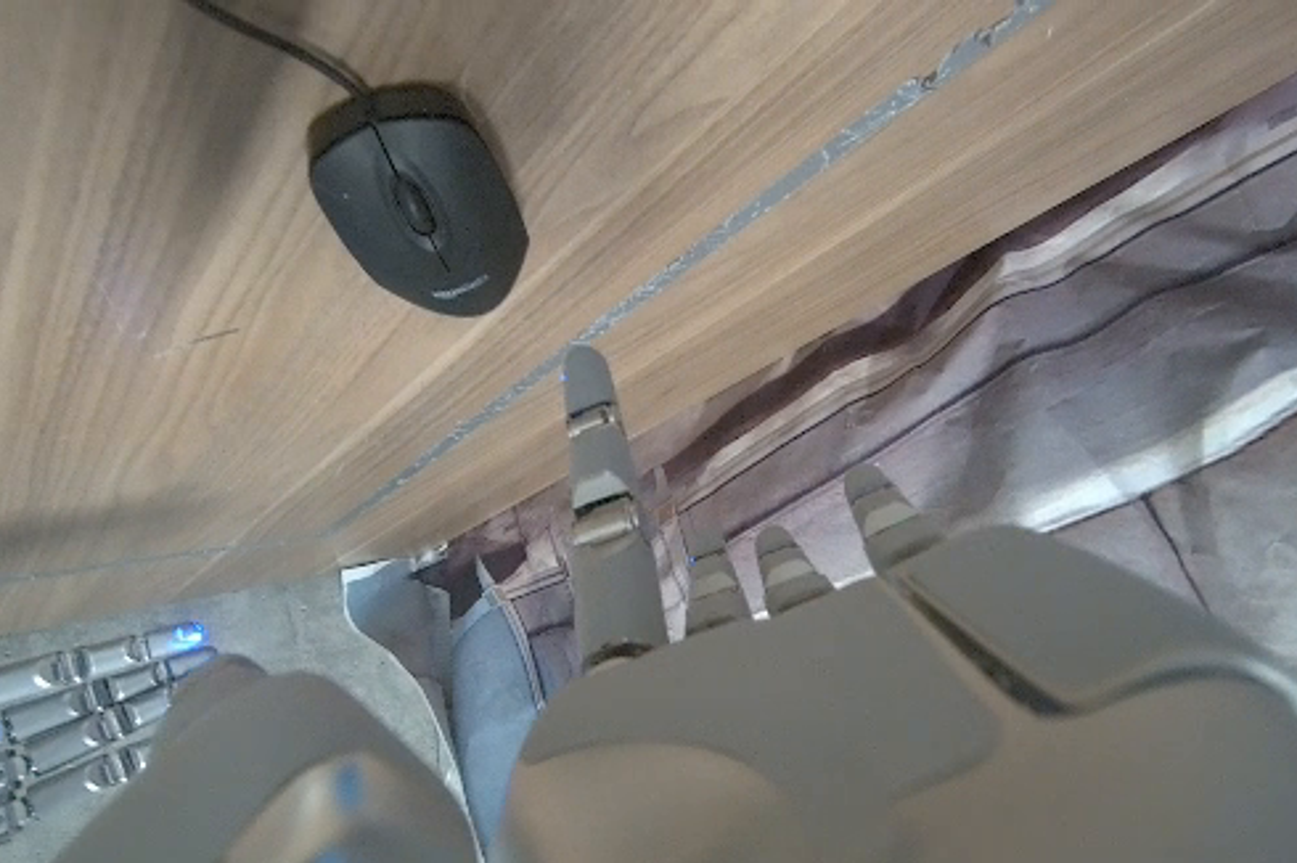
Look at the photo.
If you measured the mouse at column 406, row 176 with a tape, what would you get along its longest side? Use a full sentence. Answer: Lengthwise, the mouse at column 406, row 176 comes in at around 0.082 meters.
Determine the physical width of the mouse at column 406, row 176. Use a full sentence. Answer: From the image, the width of the mouse at column 406, row 176 is estimated at 0.055 meters.
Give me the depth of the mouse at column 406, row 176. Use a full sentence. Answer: The photo places the mouse at column 406, row 176 at a depth of 0.182 meters.
